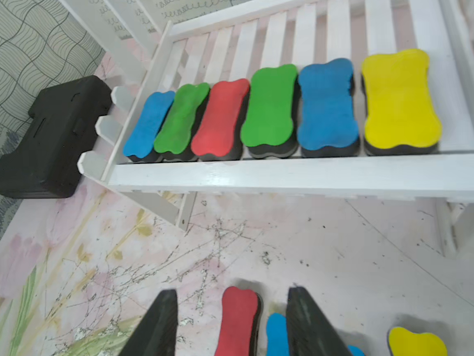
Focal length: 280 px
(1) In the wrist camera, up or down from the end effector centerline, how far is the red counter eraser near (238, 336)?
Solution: 181 millimetres down
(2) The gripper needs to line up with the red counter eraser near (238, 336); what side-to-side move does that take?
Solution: 8 millimetres to the right
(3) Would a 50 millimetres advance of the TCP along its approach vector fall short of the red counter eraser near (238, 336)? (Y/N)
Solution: Y
